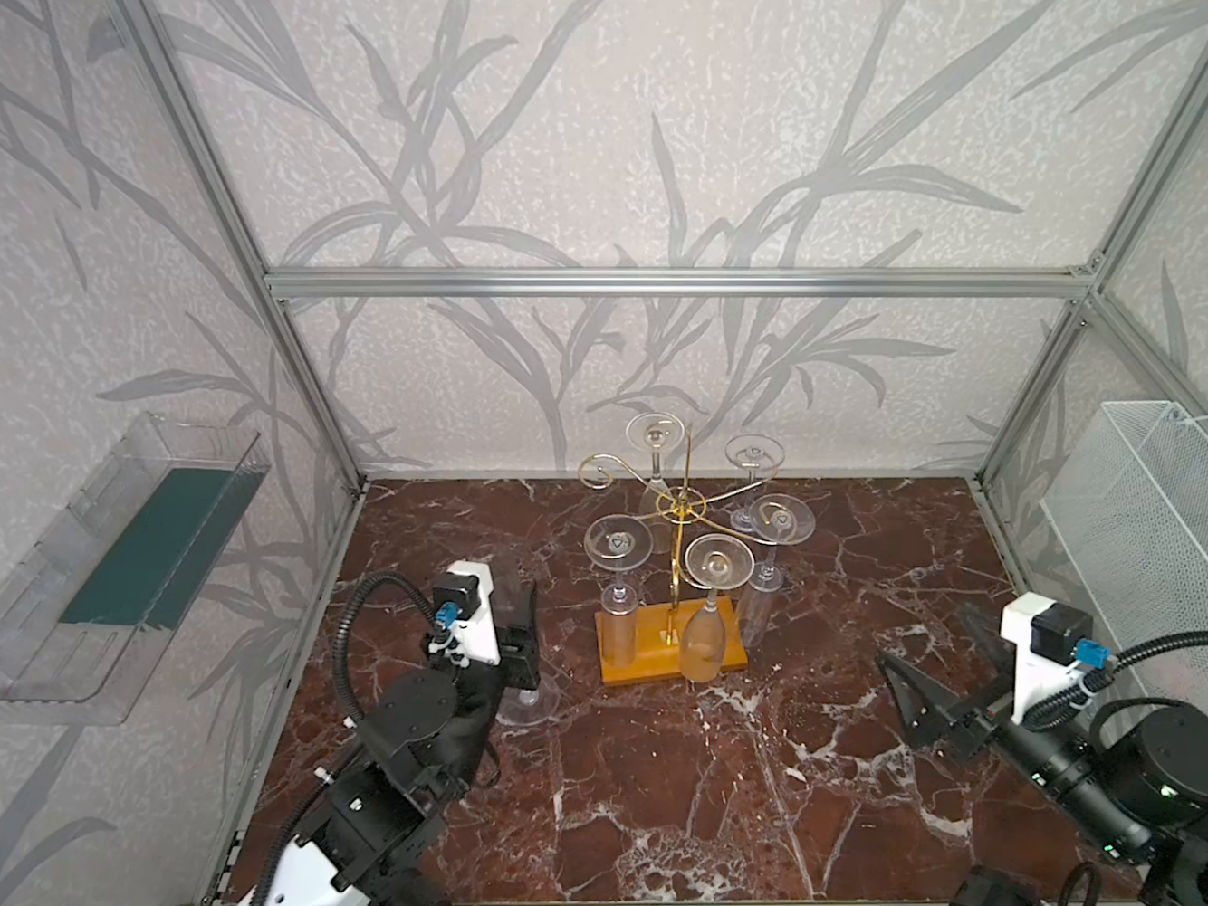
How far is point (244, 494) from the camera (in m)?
0.746
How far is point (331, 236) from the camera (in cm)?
93.5
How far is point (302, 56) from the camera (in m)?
0.771
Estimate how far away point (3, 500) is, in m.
0.595
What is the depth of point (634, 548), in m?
0.700
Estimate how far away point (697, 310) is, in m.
1.037
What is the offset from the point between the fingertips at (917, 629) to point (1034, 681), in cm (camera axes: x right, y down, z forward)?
4.2, 2.3, -10.2
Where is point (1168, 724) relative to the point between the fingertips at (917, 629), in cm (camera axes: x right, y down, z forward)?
8.6, 3.5, -16.8
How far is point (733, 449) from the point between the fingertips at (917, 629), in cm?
31.9
